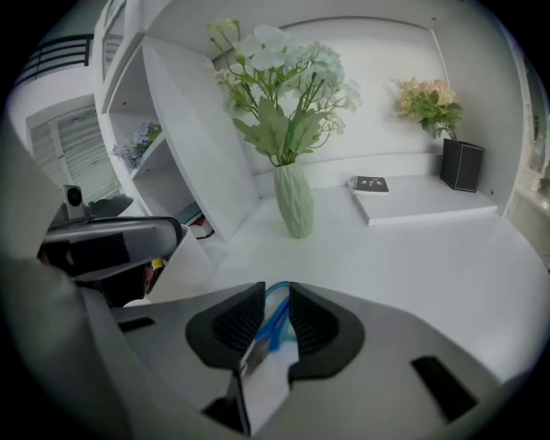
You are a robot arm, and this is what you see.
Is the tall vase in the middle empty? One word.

No

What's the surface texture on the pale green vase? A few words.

Ridged, wavy vertical grooves

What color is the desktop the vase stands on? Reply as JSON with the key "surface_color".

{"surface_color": "white"}

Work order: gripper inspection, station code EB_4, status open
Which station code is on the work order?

The station code is EB_4.

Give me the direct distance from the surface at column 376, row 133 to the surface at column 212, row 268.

around 50.9 cm

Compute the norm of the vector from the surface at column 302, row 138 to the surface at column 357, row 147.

around 26.1 cm

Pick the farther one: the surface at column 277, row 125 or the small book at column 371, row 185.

the small book at column 371, row 185

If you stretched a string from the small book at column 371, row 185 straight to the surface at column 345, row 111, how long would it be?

around 20.5 cm

